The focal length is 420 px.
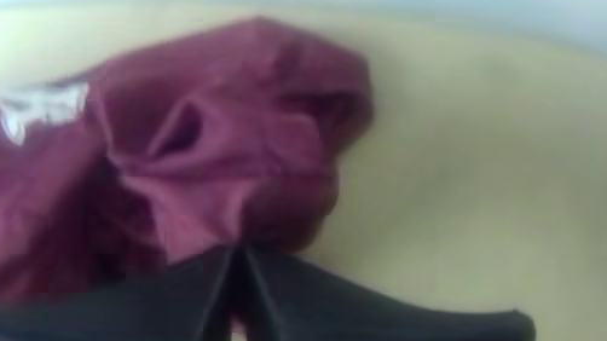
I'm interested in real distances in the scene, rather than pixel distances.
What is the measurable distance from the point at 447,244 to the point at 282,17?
0.728 ft

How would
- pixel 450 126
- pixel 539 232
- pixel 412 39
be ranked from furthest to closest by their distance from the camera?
pixel 412 39 > pixel 450 126 > pixel 539 232

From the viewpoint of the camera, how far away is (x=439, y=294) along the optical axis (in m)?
0.207

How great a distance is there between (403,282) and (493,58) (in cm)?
19.0

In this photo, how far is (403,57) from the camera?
0.973 feet

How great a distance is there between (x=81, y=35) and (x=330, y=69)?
25.5 centimetres

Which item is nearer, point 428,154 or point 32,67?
point 428,154

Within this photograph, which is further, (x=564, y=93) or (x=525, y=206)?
(x=564, y=93)

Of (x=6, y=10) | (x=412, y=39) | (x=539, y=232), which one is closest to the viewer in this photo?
(x=539, y=232)

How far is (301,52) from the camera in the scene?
0.249 meters

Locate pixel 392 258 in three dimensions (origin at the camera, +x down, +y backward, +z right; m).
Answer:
(0.048, -0.220, 0.049)

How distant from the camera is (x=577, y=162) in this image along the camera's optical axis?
0.240 meters

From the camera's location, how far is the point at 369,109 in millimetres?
257

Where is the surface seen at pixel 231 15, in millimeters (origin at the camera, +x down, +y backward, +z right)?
(-133, -335, -59)

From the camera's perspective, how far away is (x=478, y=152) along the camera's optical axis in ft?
0.821

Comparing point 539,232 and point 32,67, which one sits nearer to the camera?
point 539,232

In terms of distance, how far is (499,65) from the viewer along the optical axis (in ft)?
0.945

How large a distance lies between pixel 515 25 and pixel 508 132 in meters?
0.224

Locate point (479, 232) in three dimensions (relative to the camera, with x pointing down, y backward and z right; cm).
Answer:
(3.6, -22.3, 10.2)

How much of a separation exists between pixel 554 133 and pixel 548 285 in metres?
0.109

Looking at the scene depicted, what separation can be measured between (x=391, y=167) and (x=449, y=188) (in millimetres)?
38

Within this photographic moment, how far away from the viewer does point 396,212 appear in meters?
0.234

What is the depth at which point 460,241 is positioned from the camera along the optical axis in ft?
0.728
